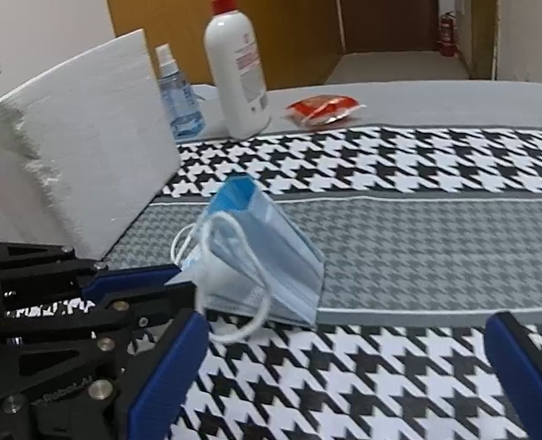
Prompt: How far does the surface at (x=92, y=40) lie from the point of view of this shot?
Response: 136.2 centimeters

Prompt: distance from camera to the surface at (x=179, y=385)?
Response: 9.4 centimeters

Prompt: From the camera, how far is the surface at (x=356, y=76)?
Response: 286.4 centimeters

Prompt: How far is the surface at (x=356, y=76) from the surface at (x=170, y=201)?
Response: 291.2 centimeters

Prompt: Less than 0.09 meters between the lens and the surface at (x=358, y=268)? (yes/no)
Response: no

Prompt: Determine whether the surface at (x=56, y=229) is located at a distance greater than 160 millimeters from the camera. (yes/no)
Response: yes

